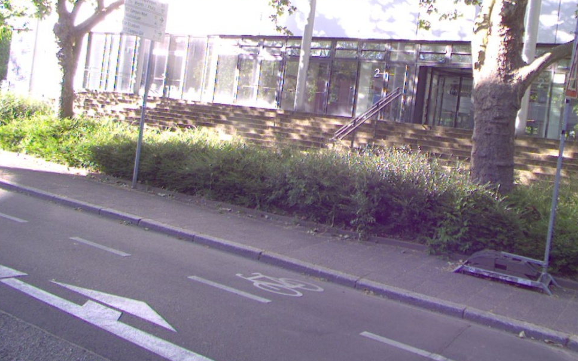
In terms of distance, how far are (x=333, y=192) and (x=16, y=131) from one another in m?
8.49

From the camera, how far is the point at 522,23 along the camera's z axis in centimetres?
841

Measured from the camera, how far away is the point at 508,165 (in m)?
8.49

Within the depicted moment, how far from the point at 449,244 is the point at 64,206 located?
6030mm

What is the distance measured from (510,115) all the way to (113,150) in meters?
7.98

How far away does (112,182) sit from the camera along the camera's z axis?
12.1 metres

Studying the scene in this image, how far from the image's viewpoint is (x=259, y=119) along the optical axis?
20.2m

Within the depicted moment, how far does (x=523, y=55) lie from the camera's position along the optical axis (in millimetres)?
8615

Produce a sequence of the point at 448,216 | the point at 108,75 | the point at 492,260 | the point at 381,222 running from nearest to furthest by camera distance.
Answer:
the point at 492,260 < the point at 448,216 < the point at 381,222 < the point at 108,75

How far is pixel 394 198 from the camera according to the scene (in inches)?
343

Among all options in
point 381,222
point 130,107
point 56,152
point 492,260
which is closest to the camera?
point 492,260

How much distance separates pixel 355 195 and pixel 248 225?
5.62 ft

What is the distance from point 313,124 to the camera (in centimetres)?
1899

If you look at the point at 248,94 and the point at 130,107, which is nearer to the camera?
the point at 130,107

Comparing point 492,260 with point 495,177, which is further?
point 495,177

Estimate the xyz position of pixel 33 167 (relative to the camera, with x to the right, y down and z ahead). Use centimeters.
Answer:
(-549, -30, 1295)

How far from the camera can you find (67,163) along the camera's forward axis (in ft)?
42.4

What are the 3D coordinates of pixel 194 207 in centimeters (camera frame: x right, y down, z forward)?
(-162, 44, 1026)

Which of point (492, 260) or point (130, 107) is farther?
point (130, 107)

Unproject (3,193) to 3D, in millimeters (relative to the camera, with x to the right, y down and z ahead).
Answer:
(-4763, 196, 10084)

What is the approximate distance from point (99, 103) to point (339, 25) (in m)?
10.3

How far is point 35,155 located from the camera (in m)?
13.6

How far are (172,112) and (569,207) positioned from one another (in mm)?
16167
